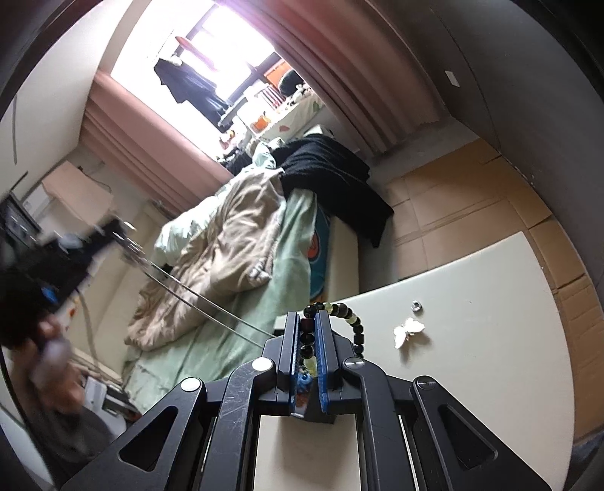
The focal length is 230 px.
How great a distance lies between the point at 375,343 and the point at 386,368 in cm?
3.9

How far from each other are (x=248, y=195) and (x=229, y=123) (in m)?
1.690

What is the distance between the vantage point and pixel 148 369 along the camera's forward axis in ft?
2.908

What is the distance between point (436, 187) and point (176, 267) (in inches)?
58.14

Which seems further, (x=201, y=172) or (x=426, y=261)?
(x=201, y=172)

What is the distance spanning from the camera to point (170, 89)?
1.452 m

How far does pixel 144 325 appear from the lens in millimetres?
1311

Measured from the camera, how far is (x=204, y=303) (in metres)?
0.642

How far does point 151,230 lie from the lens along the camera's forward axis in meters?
2.116

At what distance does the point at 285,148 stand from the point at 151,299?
1.447 meters

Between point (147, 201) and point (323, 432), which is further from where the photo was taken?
point (147, 201)

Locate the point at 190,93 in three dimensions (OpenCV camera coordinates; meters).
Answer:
(-1.069, -1.540, 1.540)

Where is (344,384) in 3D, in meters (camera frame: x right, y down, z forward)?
(0.014, 0.044, 0.073)

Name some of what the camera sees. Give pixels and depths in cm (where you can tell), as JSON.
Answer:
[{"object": "bracelet", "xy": [351, 321]}, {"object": "rumpled beige duvet", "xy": [227, 242], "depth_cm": 72.4}, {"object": "table", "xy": [491, 359], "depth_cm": 15.8}, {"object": "butterfly clip", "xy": [409, 331], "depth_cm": 24.8}]

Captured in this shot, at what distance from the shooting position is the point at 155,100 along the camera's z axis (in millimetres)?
1420

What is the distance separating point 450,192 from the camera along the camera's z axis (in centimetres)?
87.2

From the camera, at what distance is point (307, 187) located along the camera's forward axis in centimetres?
81.9

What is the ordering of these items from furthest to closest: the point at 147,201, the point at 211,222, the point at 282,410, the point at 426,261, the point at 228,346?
the point at 147,201, the point at 211,222, the point at 426,261, the point at 228,346, the point at 282,410
